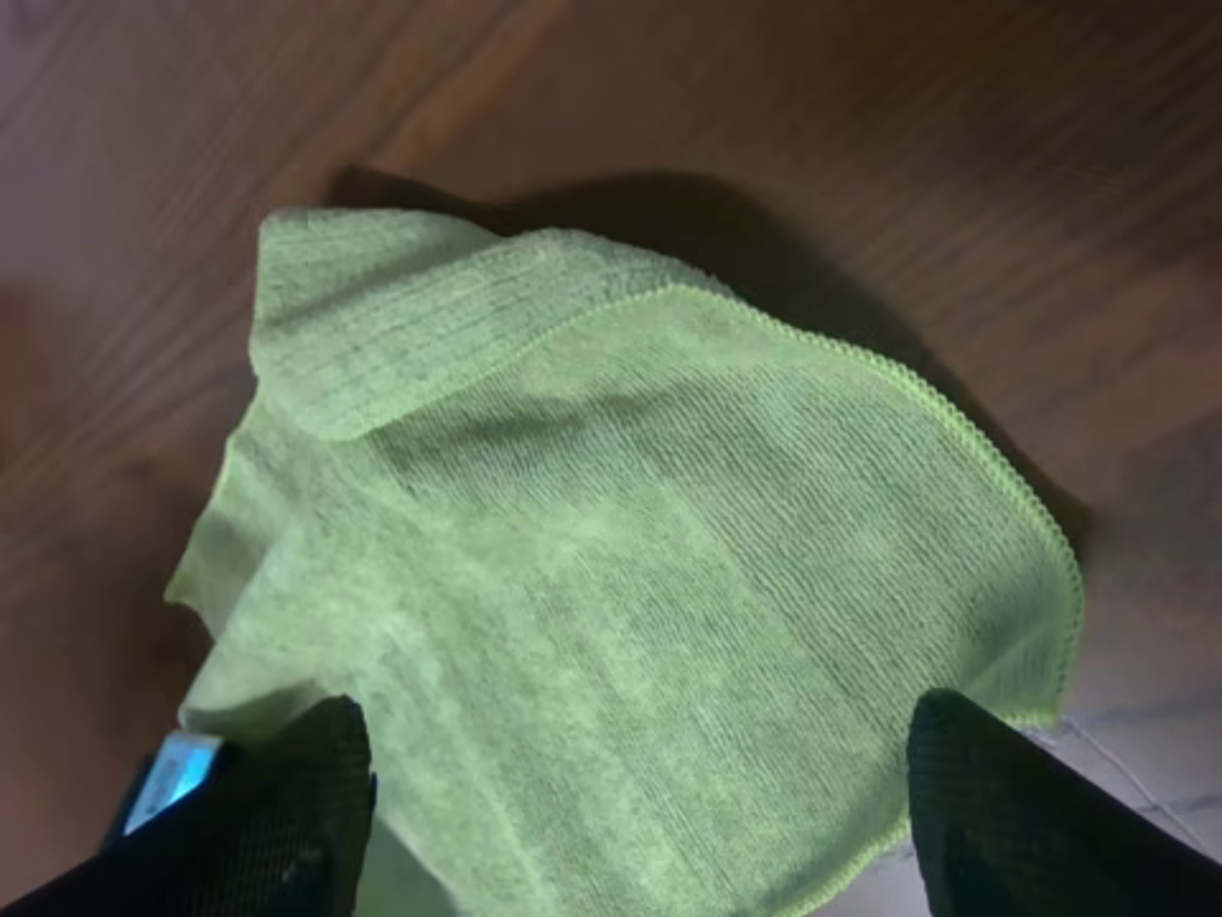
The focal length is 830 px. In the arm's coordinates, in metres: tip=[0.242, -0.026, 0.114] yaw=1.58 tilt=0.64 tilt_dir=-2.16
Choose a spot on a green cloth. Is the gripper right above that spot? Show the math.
Green cloth: at (609, 526)
Where the gripper would land: (898, 565)
Error right in the image: about -0.082 m
Error up in the image: about 0.002 m
Image right, in the arm's axes = (cos(yaw), sin(yaw)) = (cos(1.58), sin(1.58)) = (-0.009, 1.000)
Image up, in the arm's axes = (-sin(yaw), cos(yaw)) = (-1.000, -0.009)
Move = error right * image right + error up * image up = -0.082 * (-0.009, 1.000) + 0.002 * (-1.000, -0.009) = (-0.001, -0.082) m
Goal = tip + move = (0.242, -0.026) + (-0.001, -0.082) = (0.241, -0.108) m
Length of the move = sqrt((-0.001)^2 + (-0.082)^2) = 0.082 m
Lined up (within 0.02 m)? 0.082 >= 0.02, so no
